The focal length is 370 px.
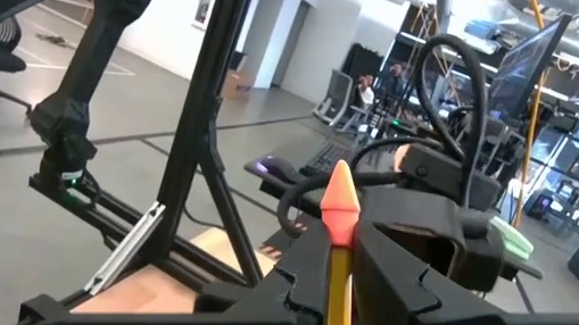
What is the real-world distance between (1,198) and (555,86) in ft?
19.343

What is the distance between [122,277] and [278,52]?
19.084ft

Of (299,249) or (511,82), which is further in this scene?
(511,82)

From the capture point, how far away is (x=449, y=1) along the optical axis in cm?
412.4

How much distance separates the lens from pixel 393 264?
0.077 metres

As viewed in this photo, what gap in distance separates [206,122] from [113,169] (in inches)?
93.67

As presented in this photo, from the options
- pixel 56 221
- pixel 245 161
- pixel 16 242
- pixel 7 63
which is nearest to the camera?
pixel 16 242

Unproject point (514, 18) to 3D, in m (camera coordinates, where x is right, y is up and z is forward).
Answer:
(2.914, 1.860, 4.638)

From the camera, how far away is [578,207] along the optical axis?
464.7cm

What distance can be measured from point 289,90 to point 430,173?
20.997 feet

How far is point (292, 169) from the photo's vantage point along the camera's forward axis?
100.9cm

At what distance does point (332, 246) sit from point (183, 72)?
5.769 meters

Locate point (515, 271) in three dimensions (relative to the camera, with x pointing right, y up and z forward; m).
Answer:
(0.535, -0.256, 0.833)

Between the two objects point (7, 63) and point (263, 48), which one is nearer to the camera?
point (7, 63)

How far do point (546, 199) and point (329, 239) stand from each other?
6.007 m

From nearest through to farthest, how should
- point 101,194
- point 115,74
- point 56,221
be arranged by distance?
point 101,194, point 56,221, point 115,74

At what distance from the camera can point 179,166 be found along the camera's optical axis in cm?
54.5

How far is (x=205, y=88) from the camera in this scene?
50.8 cm

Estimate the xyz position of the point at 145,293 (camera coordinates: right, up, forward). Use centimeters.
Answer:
(-20.9, -19.1, 54.1)

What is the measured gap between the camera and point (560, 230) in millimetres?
4814

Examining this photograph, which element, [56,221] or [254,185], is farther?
[254,185]

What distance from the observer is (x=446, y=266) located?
0.165m

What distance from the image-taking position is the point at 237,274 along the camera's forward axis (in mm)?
618
